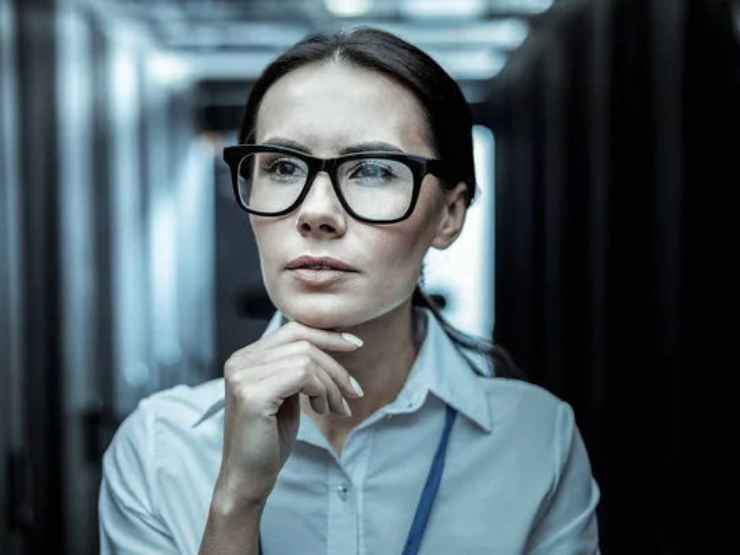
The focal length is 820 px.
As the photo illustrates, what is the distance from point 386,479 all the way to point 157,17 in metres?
2.15

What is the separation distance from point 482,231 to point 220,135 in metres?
1.00

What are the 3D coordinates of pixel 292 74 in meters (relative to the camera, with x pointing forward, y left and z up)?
(0.99, 0.09, 0.25)

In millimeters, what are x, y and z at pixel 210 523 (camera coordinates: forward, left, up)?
(903, 177, -273)

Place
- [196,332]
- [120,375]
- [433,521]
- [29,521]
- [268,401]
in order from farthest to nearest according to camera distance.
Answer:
1. [196,332]
2. [120,375]
3. [29,521]
4. [433,521]
5. [268,401]

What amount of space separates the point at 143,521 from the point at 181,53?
2.23 m

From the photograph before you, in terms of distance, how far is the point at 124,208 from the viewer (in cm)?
275

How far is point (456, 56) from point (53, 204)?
146 cm

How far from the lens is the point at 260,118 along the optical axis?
1.01 metres

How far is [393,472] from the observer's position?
41.5 inches

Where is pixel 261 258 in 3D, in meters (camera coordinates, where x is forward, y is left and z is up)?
(0.98, 0.13, 0.02)

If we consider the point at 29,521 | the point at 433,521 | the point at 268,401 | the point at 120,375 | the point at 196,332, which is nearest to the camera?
the point at 268,401

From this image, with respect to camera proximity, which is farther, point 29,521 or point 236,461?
point 29,521

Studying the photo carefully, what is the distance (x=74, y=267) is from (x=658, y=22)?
1614 millimetres

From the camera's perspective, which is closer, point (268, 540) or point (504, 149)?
point (268, 540)

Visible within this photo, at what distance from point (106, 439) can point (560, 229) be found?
163 cm

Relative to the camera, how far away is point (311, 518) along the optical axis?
1025 mm

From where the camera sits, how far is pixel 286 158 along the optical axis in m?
0.95

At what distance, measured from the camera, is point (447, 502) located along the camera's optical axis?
1.05 m

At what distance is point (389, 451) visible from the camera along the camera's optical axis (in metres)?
1.06

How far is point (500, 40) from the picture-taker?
2.80m

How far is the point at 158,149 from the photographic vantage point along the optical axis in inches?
122

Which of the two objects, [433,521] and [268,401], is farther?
[433,521]
